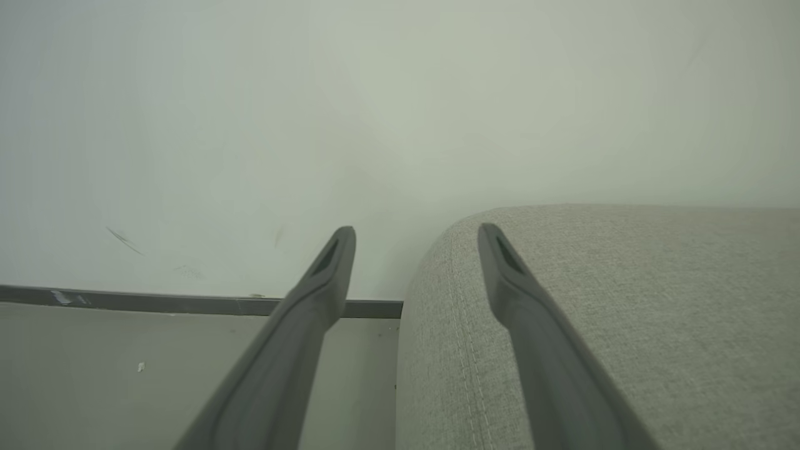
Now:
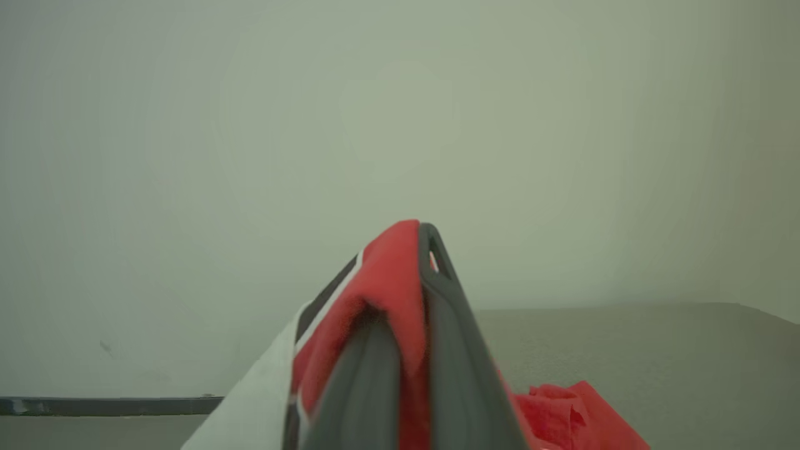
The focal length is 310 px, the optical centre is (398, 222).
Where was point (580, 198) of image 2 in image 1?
out of view
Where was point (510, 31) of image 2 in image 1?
out of view
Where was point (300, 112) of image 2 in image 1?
out of view
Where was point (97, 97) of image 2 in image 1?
out of view
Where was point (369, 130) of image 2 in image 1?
out of view
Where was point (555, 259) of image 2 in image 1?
out of view
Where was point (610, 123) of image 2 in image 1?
out of view
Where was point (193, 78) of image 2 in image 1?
out of view
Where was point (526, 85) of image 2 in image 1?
out of view
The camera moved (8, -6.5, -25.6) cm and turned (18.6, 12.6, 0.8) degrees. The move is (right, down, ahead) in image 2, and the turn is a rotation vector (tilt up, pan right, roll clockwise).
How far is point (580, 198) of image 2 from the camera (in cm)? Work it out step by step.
Same point in image 1: out of view, so can't triangulate
Estimated depth ≈ 66.7 cm
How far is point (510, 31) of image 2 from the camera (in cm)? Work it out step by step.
Same point in image 1: out of view, so can't triangulate
Estimated depth ≈ 53.4 cm
